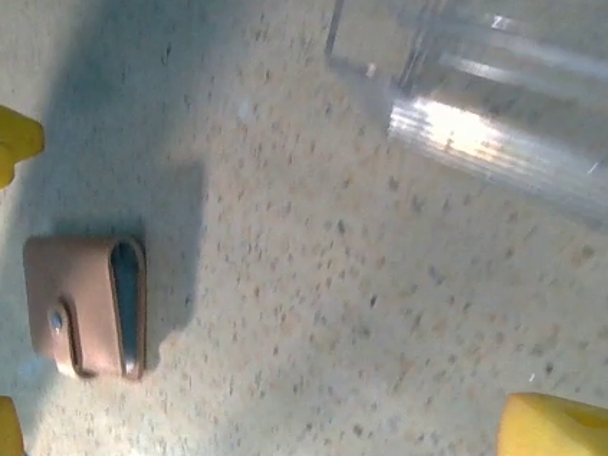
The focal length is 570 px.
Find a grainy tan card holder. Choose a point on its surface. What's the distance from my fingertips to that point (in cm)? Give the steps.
Where the fingertips would meet: pixel (257, 423), depth ≈ 9.3 cm
Grainy tan card holder: pixel (85, 281), depth ≈ 30.0 cm
Forward = object depth − fingertip depth = 30.0 − 9.3 = 20.7 cm
Right of the fingertips ≈ -8.9 cm
Down from the fingertips ≈ 0.1 cm
Total distance = √(forward² + right² + down²) = √(20.7² + (-8.9)² + 0.1²) = 22.5 cm
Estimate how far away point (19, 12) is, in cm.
40.6
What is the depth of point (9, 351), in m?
0.419
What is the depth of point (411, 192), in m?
0.190
